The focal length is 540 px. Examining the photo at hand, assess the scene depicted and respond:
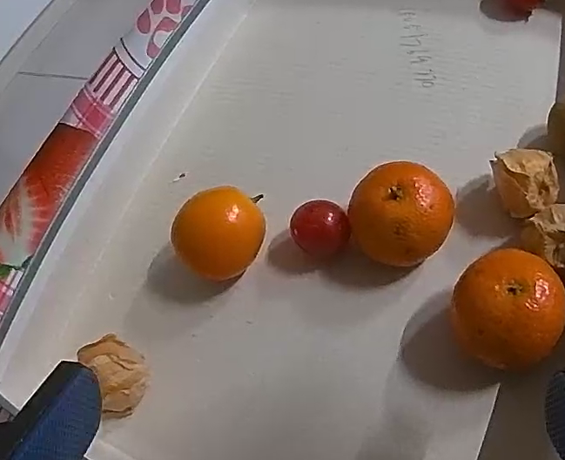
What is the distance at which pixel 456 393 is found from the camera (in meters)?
0.172

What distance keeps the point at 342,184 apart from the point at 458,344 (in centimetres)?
8.4

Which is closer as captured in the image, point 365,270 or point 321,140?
point 365,270

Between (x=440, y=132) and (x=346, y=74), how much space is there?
6.0 cm

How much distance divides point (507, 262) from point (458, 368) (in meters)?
0.043

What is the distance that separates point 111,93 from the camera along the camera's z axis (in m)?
0.269

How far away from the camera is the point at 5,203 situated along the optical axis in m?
0.231

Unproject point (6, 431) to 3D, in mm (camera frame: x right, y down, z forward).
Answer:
(-49, 35, 81)

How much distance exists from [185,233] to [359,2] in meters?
0.172

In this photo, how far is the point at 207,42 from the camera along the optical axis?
0.921ft

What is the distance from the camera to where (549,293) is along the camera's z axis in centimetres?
15.0

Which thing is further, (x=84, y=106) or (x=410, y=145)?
(x=84, y=106)

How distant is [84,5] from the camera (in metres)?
1.458

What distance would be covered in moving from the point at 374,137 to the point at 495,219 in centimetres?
6.6

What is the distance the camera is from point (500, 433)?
16.1cm

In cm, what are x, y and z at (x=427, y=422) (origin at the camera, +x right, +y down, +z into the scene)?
(4.9, 6.6, 17.0)

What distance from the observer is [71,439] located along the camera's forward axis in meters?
0.095

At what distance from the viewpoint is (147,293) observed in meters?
0.225

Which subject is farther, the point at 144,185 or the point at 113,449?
the point at 144,185

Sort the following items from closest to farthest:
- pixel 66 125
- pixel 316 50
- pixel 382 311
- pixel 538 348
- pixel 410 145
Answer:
pixel 538 348 < pixel 382 311 < pixel 410 145 < pixel 66 125 < pixel 316 50

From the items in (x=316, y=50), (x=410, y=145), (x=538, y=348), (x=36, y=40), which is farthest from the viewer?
(x=36, y=40)

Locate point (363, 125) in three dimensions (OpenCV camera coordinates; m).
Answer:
(0.036, -0.047, 0.237)

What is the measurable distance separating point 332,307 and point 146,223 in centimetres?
9.8
